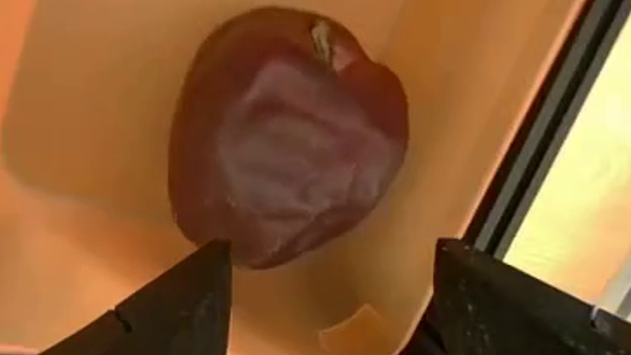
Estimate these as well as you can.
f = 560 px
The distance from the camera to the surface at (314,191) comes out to 14.9 cm.
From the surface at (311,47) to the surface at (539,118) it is 11.5 cm.
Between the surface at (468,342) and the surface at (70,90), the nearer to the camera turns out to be the surface at (468,342).
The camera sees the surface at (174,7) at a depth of 15.3 cm.
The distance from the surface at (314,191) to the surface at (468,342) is 6.7 cm.
